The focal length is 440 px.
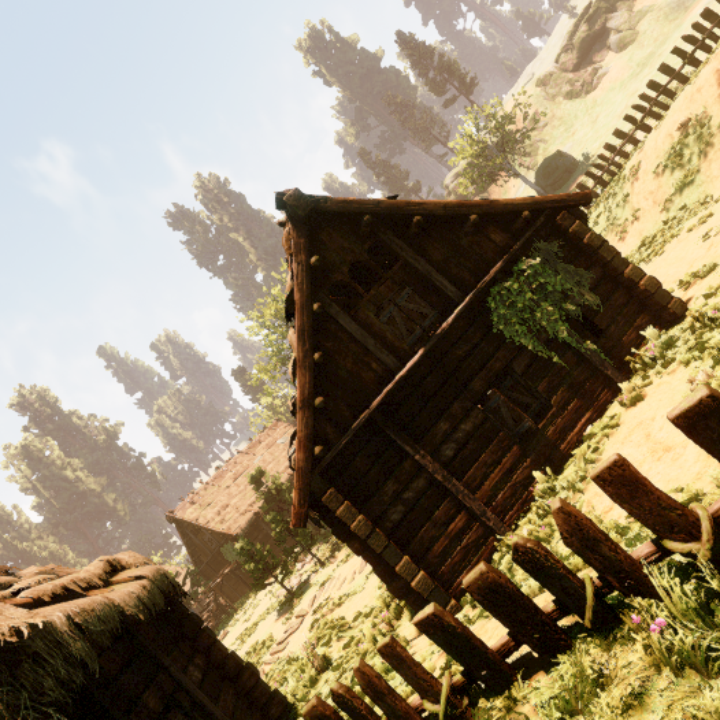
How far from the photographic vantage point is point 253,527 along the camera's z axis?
95.8ft

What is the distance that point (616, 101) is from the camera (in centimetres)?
3841

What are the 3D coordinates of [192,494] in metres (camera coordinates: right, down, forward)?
(-12.35, 9.96, 32.17)

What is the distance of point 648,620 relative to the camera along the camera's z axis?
2696 millimetres

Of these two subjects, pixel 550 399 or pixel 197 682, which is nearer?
pixel 197 682

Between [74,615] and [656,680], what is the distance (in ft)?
16.9

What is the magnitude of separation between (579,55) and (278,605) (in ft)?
185

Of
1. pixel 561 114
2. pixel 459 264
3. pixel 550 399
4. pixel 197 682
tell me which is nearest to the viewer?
pixel 197 682

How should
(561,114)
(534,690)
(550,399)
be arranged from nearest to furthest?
(534,690) < (550,399) < (561,114)

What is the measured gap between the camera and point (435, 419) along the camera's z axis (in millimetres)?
8743

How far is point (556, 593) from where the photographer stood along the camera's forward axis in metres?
3.09

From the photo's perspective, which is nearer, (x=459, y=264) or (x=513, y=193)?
(x=459, y=264)

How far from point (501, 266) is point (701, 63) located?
14.3 meters

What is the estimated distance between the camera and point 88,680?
4853 millimetres

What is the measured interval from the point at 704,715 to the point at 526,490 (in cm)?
669

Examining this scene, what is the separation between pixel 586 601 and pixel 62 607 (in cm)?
509

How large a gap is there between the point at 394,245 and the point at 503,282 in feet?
8.01

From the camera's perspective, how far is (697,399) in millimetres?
2490

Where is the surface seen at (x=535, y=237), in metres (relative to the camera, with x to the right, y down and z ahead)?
(3.88, -2.69, 9.67)

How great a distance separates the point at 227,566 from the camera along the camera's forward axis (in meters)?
29.4

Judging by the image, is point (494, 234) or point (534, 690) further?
point (494, 234)

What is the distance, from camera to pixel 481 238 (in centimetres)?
995

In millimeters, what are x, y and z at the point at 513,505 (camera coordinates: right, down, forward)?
(3033, 2865, 8545)
